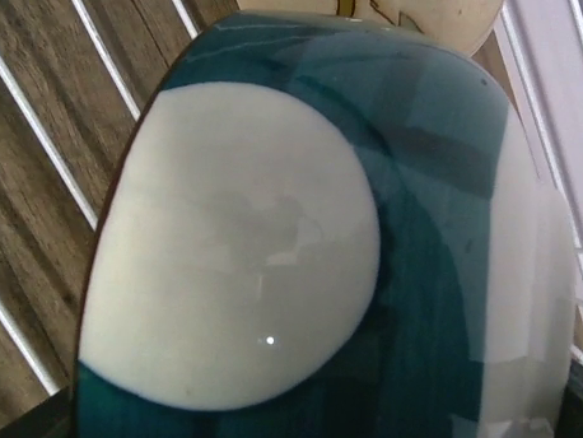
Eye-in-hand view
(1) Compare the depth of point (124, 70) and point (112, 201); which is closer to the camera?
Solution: point (112, 201)
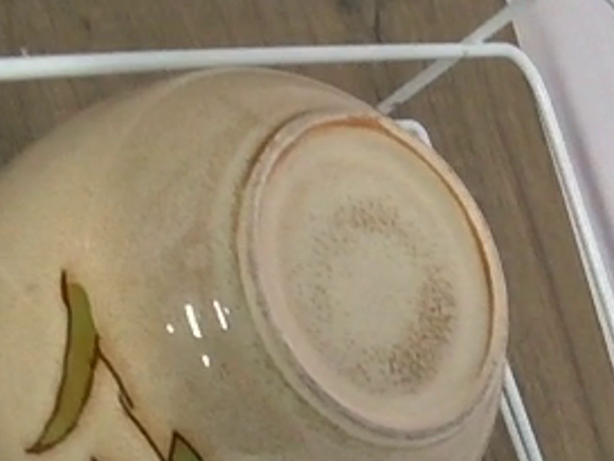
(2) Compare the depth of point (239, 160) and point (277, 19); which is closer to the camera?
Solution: point (239, 160)
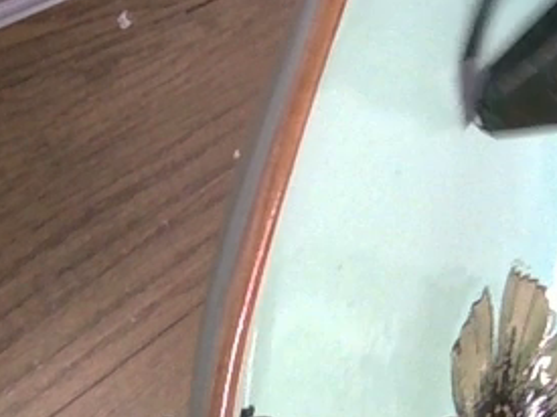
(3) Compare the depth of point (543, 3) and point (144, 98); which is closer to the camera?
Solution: point (543, 3)
